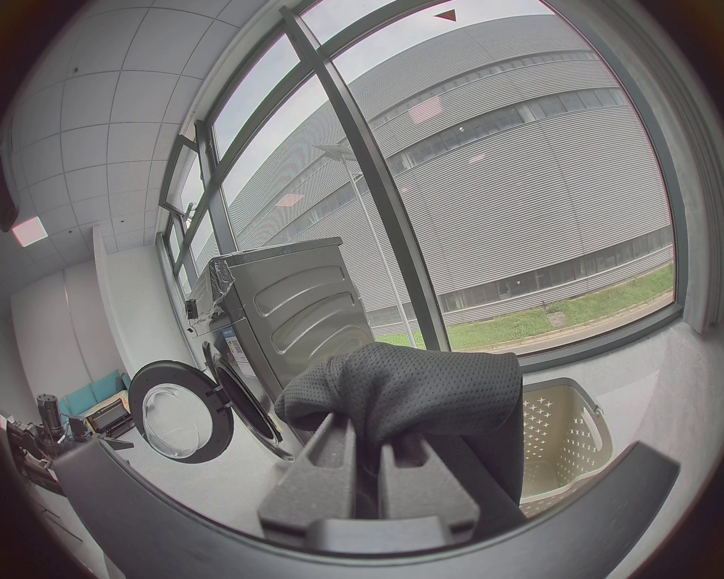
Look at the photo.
Question: In this image, which is closer: pixel <329, 300> or pixel <187, 252>? Reply in plain English.
Answer: Of pixel <329, 300> and pixel <187, 252>, nearest the camera position is pixel <329, 300>.

Question: Is the distance from the camera to pixel <203, 401> smaller than the distance from the camera to pixel <241, 198>? (yes/no)
Answer: yes

Question: Order pixel <391, 321> and pixel <439, 134> by distance to the camera: which is closest? Reply in plain English.
Answer: Of pixel <391, 321> and pixel <439, 134>, the one in front from the camera's view is pixel <439, 134>.

Question: I'd like to know the distance between pixel <203, 401> and pixel <439, 134>. Use cm. Reply in plain English.
Answer: A straight line from pixel <203, 401> to pixel <439, 134> would be 140.8 cm long.

Question: What's the range from the camera to pixel <414, 306> (cm)? Reply in plain English.
Answer: Measured from the camera, pixel <414, 306> is 81.1 cm away.

